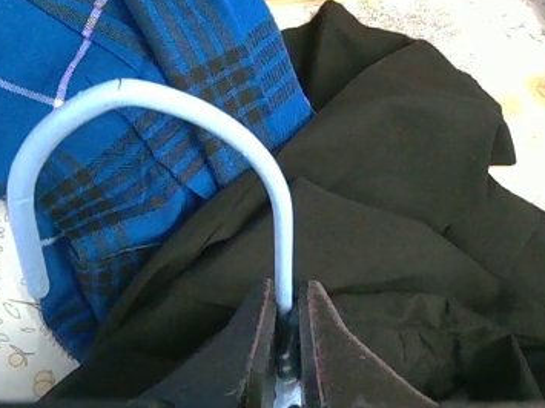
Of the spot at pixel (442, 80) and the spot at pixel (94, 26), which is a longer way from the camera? Of the spot at pixel (442, 80) and the spot at pixel (94, 26), the camera is farther from the spot at pixel (442, 80).
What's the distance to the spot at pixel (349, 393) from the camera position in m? The spot at pixel (349, 393) appears at a camera distance of 0.078 m.
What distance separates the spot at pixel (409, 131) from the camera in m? In camera coordinates, the spot at pixel (409, 131) has a depth of 0.318 m.
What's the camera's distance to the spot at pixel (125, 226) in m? The distance between the lens and the spot at pixel (125, 226) is 0.275 m.
